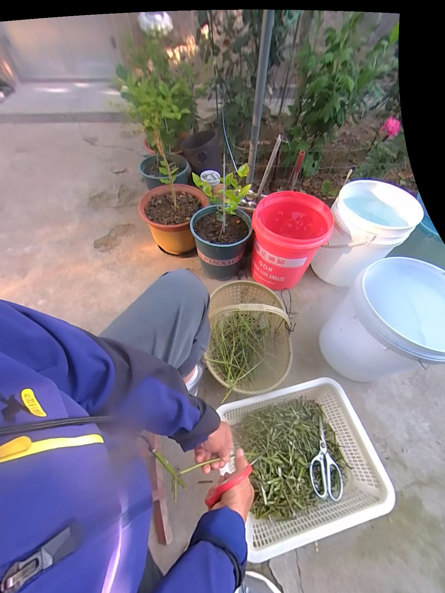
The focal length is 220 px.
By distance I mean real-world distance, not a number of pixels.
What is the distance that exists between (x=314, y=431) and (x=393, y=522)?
291mm

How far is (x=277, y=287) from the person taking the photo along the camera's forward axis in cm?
102.9

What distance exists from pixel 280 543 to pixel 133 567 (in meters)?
0.443

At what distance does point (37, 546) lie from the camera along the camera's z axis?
0.386ft

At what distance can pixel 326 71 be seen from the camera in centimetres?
103.9

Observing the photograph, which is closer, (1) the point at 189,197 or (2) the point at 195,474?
(2) the point at 195,474

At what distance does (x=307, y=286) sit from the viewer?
1079 mm

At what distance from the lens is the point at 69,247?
1.208 meters

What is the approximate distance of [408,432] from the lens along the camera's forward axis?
2.445 feet

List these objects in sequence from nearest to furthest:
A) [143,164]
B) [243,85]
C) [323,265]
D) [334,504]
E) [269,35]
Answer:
[334,504]
[269,35]
[323,265]
[143,164]
[243,85]

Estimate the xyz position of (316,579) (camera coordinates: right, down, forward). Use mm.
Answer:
(234, 706, 558)

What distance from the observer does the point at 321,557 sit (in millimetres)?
577

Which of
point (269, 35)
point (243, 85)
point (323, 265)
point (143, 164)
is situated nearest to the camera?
point (269, 35)

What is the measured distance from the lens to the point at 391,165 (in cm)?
99.3

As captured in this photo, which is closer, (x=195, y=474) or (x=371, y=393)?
(x=195, y=474)

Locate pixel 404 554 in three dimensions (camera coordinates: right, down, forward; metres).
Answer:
(0.482, 0.680, 0.590)

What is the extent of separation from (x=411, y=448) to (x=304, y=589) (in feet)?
1.638

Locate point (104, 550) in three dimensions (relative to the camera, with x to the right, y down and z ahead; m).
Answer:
(-0.075, 0.162, 0.142)

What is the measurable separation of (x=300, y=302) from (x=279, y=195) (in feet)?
1.554

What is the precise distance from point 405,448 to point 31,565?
3.227ft

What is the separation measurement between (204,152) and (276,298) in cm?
76.6

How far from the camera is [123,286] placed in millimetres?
1084

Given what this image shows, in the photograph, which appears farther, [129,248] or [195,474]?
[129,248]
